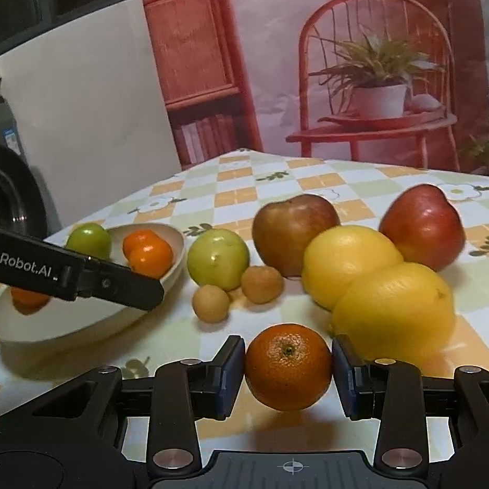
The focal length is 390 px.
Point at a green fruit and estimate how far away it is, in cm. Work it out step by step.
Location: (217, 257)
Edge pixels: (187, 252), (248, 264)
Size in the image = sqrt((248 - 187)**2 + (264 - 252)**2) = 62 px
Physical size ~ 4.7 cm
Distance from the camera = focal length * physical size / size in the image = 390 * 4.7 / 62 = 29.6 cm
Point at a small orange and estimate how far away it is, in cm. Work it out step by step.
Location: (290, 358)
Edge pixels: (287, 323), (287, 410)
Size in the image = 410 - 323 = 87 px
Physical size ~ 3.2 cm
Distance from the camera = focal length * physical size / size in the image = 390 * 3.2 / 87 = 14.3 cm
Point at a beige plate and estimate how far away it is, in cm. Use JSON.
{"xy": [104, 321], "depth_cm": 23.4}
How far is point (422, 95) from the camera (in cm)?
90.6
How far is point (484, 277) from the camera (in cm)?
25.7
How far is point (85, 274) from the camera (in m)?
0.160
